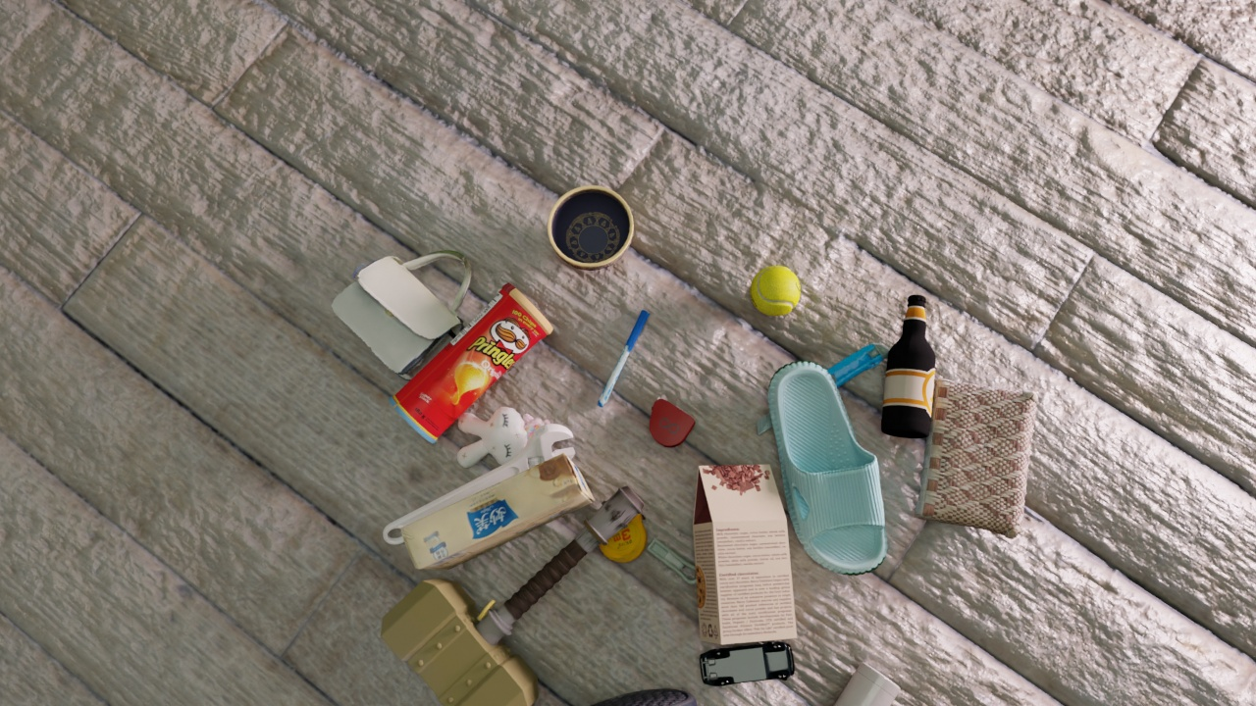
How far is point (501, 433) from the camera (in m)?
1.14
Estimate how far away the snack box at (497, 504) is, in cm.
108.0
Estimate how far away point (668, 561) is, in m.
1.11
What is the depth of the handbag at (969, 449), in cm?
112.3
